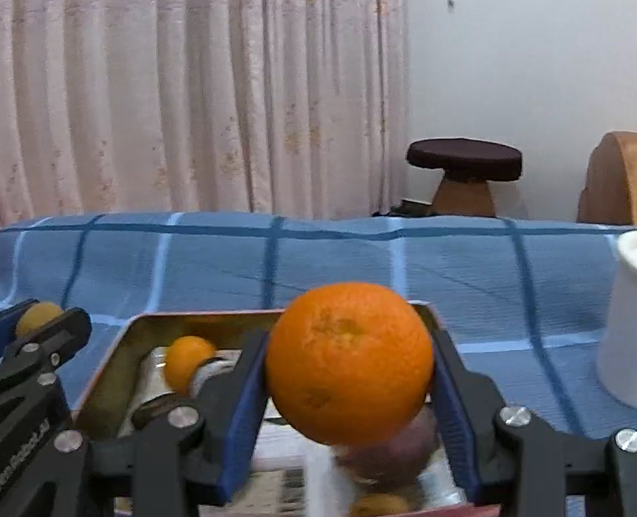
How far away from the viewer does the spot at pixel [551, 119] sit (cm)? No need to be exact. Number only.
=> 197
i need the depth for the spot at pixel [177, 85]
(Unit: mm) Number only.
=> 1187
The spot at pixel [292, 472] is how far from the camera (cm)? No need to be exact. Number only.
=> 19
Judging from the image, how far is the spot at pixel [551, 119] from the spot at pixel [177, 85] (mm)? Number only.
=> 2012
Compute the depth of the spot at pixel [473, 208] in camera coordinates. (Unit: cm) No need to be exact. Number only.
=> 196
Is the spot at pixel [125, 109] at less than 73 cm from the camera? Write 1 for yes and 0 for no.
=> 0
